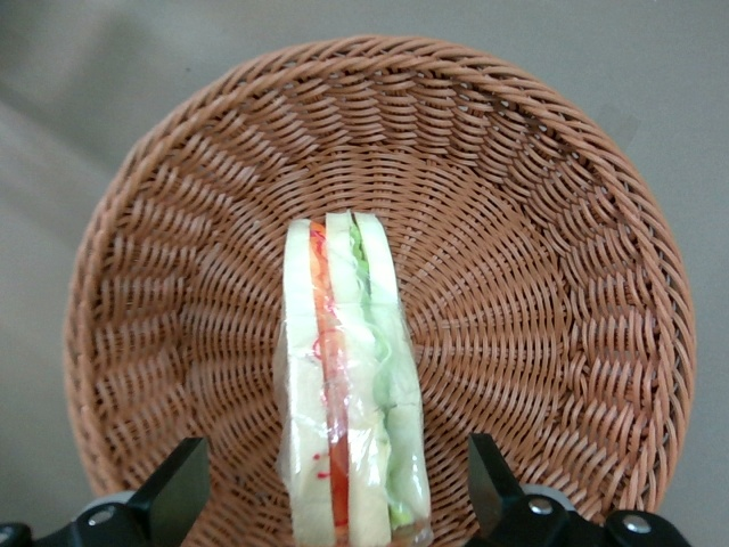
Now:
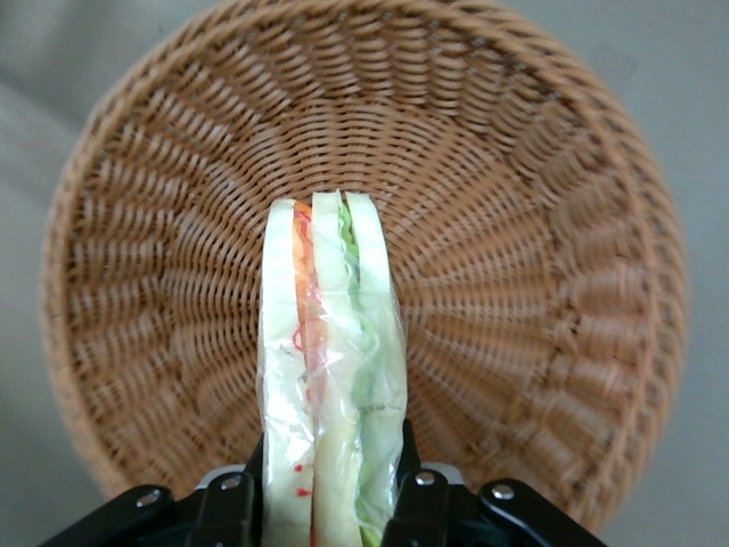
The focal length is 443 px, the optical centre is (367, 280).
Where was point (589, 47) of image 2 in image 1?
[594, 108]
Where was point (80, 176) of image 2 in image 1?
[113, 214]
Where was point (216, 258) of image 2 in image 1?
[239, 296]
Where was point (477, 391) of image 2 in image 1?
[492, 429]
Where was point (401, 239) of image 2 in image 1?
[423, 283]
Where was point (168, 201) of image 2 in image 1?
[192, 238]
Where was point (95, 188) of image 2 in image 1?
[125, 226]
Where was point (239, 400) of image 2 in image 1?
[257, 438]
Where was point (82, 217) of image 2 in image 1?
[111, 254]
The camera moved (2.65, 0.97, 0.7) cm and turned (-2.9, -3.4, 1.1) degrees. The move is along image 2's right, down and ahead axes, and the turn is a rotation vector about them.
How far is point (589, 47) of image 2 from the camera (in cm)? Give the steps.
In image 1: (594, 108)
Lens distortion: small
Without the rotation = (594, 108) rotated by (2.9, 3.4, -1.1) degrees = (630, 70)
Parallax in x = 630 − 589 = 41 px
Pixels from centre = 630 − 367 = 263 px
Depth = (focal length × move right − pixels from centre × move ahead) ÷ parallax = (443 × 2.65 − 263 × 0.7) ÷ 41 = (1173.95 − 184.1) ÷ 41 = 989.85 ÷ 41 = 24.1 cm
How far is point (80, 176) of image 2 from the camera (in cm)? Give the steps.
In image 1: (113, 214)
Lens distortion: small
Without the rotation = (113, 214) rotated by (2.9, 3.4, -1.1) degrees = (143, 198)
Parallax in x = 143 − 80 = 63 px
Pixels from centre = 143 − 367 = -224 px
Depth = (focal length × move right − pixels from centre × move ahead) ÷ parallax = (443 × 2.65 − (-224) × 0.7) ÷ 63 = (1173.95 − (-156.8)) ÷ 63 = 1330.75 ÷ 63 = 21.1 cm
